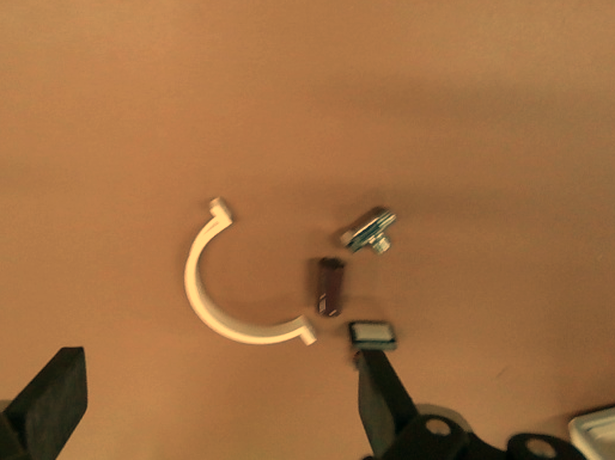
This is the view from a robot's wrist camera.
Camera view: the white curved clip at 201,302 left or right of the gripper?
left

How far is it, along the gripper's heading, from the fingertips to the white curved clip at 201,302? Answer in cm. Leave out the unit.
35.1

